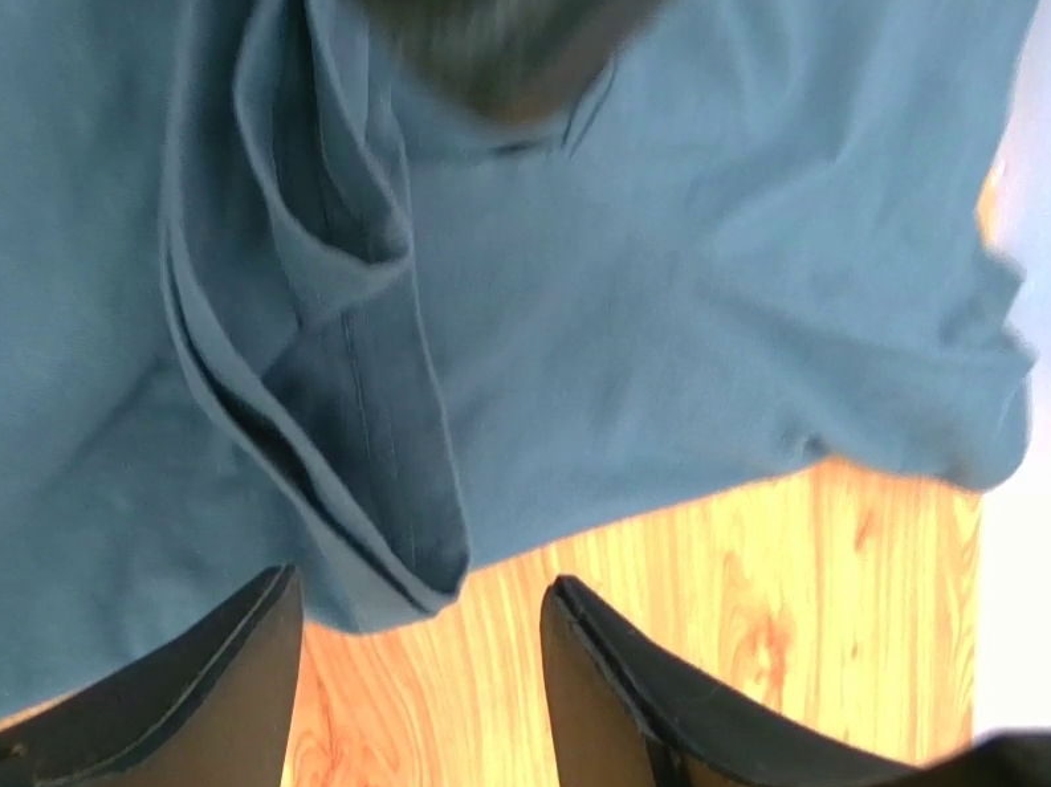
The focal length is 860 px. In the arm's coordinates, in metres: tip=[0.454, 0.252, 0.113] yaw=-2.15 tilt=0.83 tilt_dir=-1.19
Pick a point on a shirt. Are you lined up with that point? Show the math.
Shirt: pixel (353, 433)
Where the gripper would land if lowered vertically: (266, 462)
Offset right in the image ~ 0.029 m
Offset up in the image ~ 0.002 m
Image right, in the arm's axes = (cos(yaw), sin(yaw)) = (cos(-2.15), sin(-2.15)) = (-0.547, -0.837)
Image up, in the arm's axes = (-sin(yaw), cos(yaw)) = (0.837, -0.547)
Move = offset right * image right + offset up * image up = 0.029 * (-0.547, -0.837) + 0.002 * (0.837, -0.547) = (-0.014, -0.025) m
Target = tip + move = (0.454, 0.252) + (-0.014, -0.025) = (0.440, 0.227) m
Distance to move = sqrt((-0.014)**2 + (-0.025)**2) = 0.029 m
Lined up (within 0.02 m)? 0.029 >= 0.02, so no
